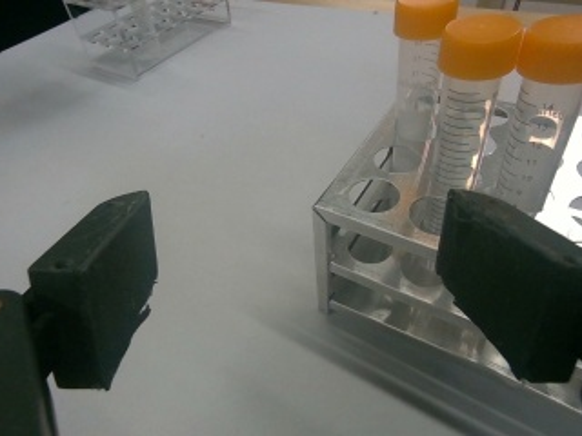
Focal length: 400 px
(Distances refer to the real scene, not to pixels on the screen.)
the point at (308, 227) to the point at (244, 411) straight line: 109 mm.
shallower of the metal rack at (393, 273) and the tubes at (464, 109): The tubes.
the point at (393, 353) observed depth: 184 mm.
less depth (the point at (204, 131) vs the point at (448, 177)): The point at (448, 177).
